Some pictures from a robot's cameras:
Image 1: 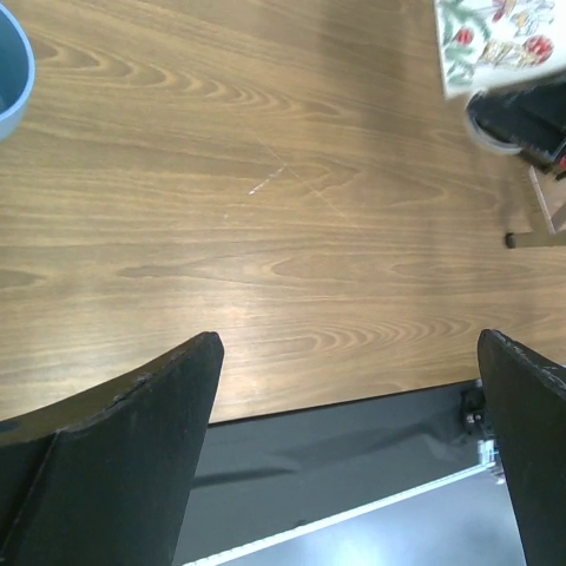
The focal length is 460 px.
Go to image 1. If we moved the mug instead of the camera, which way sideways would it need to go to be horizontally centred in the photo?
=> Left.
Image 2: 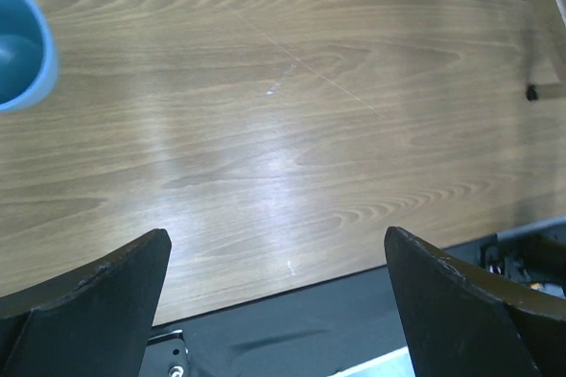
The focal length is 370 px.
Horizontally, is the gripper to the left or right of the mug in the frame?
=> Right.
